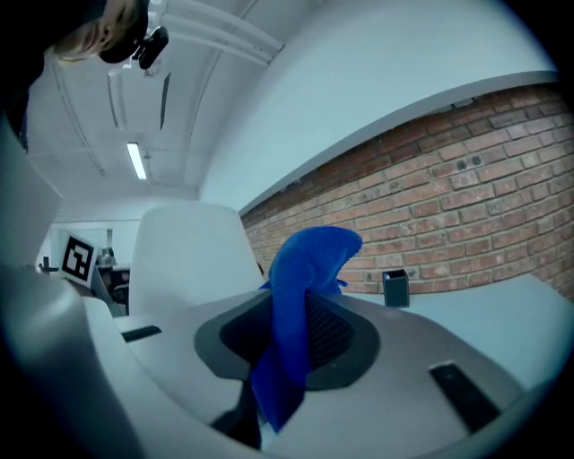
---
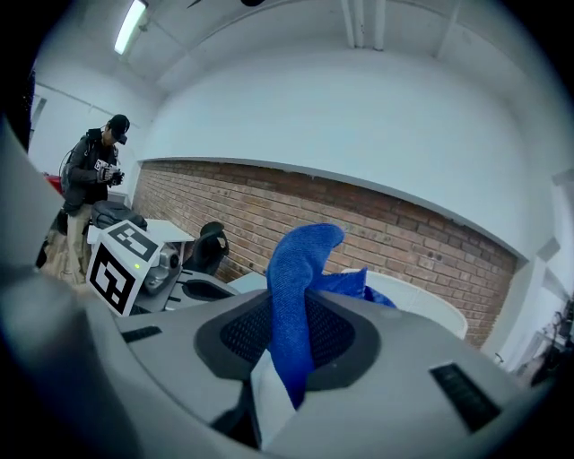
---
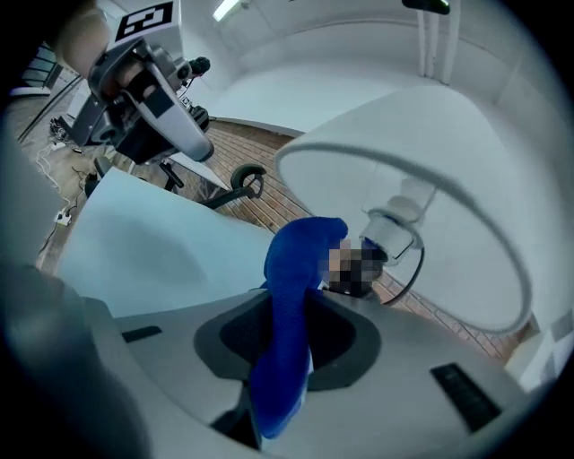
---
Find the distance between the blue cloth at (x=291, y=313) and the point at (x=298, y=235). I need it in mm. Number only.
62

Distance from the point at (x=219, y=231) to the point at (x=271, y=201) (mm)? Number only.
611

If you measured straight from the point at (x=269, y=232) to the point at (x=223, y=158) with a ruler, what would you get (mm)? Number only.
1203

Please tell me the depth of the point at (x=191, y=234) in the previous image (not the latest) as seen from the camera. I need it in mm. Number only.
1097

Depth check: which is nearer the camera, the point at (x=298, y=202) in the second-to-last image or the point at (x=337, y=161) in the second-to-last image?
point at (x=337, y=161) in the second-to-last image

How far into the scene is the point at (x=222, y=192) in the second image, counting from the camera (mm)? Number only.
994

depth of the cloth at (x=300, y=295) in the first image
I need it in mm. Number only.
96

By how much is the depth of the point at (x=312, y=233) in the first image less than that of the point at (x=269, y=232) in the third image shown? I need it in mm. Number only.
748

